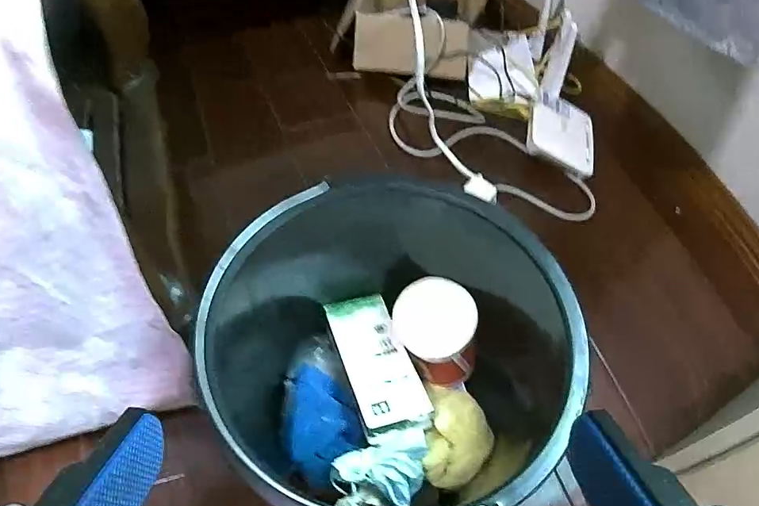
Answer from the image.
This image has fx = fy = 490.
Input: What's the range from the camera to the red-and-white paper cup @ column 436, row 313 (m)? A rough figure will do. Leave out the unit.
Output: 0.39
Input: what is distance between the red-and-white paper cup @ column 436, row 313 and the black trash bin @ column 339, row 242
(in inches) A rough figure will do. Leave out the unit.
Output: 4
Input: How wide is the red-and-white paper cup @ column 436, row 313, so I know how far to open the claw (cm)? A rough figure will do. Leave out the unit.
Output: 6
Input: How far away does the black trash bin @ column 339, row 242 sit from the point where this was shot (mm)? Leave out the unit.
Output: 382
